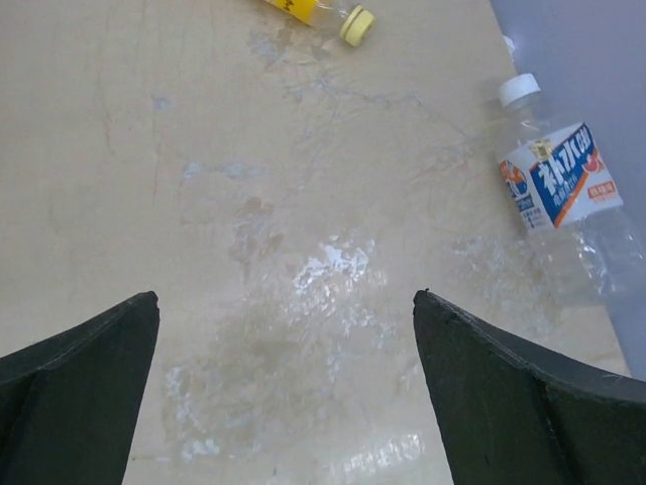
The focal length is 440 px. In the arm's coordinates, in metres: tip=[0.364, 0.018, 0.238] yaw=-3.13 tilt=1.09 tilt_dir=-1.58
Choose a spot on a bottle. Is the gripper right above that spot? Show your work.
Bottle: at (581, 232)
Going straight down, the gripper lands at: (275, 353)
Gap right in the image ~ 0.234 m
Gap up in the image ~ 0.086 m
Image right, in the arm's axes = (cos(yaw), sin(yaw)) = (cos(-3.13), sin(-3.13)) = (-1.000, -0.012)
Image up, in the arm's axes = (-sin(yaw), cos(yaw)) = (0.012, -1.000)
Move = gap right * image right + gap up * image up = 0.234 * (-1.000, -0.012) + 0.086 * (0.012, -1.000) = (-0.233, -0.089) m
Target = tip + move = (0.364, 0.018) + (-0.233, -0.089) = (0.131, -0.071) m
Length of the move = sqrt((-0.233)**2 + (-0.089)**2) = 0.249 m
Lined up (within 0.02 m)? 0.249 >= 0.02, so no
